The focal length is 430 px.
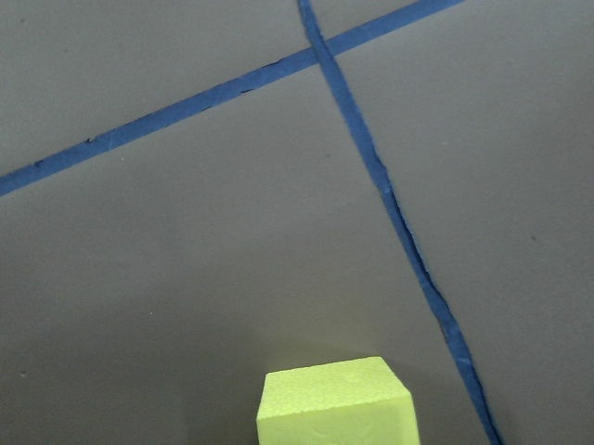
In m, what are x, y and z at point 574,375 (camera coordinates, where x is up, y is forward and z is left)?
(-0.078, 0.222, -0.143)

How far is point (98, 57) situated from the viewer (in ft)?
0.763

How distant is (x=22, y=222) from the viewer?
0.743 feet

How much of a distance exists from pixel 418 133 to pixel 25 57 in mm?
216

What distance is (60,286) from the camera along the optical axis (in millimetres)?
224

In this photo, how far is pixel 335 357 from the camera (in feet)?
0.729

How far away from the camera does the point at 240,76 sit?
0.761 ft

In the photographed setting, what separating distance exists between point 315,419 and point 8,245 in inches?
7.14

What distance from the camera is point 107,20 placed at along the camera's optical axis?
0.768 feet

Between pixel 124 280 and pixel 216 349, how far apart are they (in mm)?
60

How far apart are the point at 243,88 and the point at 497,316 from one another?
0.179 m

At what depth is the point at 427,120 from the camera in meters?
0.231

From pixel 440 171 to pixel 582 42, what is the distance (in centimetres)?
10.8

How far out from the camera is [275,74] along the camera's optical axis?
232 mm

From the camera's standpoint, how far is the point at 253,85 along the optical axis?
23.2 centimetres

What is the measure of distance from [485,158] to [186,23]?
177mm

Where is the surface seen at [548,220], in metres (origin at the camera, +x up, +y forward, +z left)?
(0.003, 0.227, -0.133)

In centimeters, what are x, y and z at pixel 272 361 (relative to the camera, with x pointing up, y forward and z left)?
(-7.0, 22.2, 1.3)
